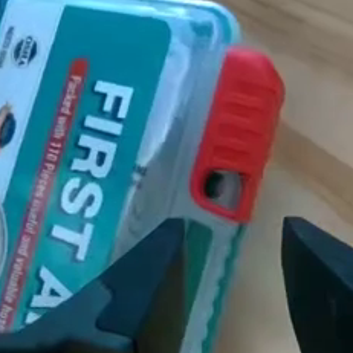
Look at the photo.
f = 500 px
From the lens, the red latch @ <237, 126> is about 111 millimetres away.
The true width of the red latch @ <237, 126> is 16 millimetres.
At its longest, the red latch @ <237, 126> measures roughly 38 millimetres.
